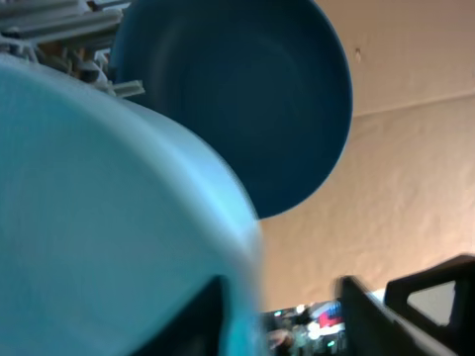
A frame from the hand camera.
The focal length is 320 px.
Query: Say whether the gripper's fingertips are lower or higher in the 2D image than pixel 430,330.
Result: In the 2D image, the gripper's fingertips appear higher than pixel 430,330.
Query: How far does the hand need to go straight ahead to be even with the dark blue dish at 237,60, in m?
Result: Roughly 0.220 m ahead of the tips.
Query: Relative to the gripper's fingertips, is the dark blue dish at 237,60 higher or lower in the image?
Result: In the image, the dark blue dish at 237,60 appears higher than the gripper's fingertips.
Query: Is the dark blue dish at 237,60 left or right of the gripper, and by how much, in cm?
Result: 4.0 cm left or so.
